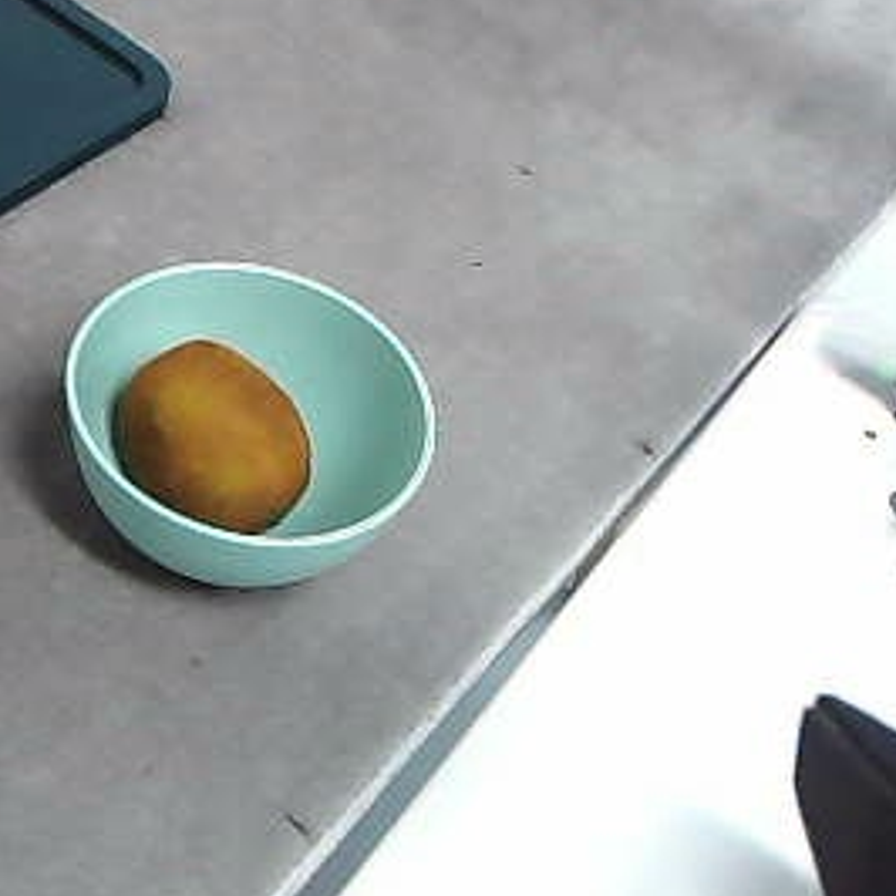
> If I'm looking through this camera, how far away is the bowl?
20.7 in
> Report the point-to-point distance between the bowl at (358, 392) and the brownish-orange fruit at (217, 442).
2.6 in
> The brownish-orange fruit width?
2.6 in
